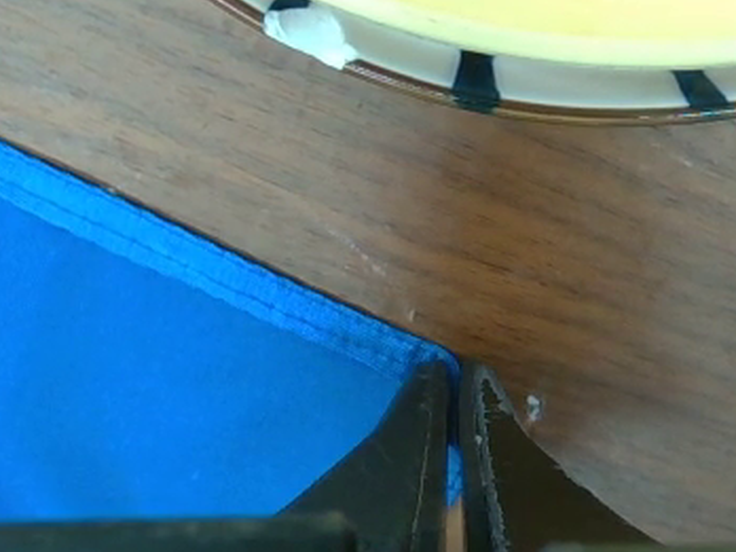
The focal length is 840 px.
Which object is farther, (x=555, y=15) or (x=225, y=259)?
(x=225, y=259)

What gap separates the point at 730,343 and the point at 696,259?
0.017 metres

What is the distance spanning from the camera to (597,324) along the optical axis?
142mm

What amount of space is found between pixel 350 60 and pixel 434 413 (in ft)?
0.163

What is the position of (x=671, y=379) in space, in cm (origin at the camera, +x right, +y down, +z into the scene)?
(5.4, 1.9, 14.3)

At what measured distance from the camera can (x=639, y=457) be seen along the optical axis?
5.89 inches

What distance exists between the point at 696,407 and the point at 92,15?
0.123 metres

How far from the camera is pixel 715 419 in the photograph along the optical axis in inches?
5.69

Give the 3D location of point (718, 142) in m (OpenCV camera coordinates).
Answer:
(0.056, -0.022, 0.129)

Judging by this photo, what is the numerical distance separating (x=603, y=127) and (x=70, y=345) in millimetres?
103

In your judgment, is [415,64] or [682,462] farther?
[682,462]

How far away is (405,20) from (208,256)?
67mm

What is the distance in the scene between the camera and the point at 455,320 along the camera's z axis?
0.147 meters

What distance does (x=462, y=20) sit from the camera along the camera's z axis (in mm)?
96

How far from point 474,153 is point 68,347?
0.273 ft

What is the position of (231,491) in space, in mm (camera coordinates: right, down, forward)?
(-26, 41, 163)

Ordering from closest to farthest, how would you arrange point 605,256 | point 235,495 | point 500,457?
point 500,457
point 605,256
point 235,495

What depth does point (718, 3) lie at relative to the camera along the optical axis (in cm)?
9.5

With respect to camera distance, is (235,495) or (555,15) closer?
(555,15)

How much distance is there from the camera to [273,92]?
13.9cm

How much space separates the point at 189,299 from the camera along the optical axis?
0.153m

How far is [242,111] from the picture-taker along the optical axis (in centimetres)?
14.1

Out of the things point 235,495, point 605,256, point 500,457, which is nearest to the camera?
point 500,457
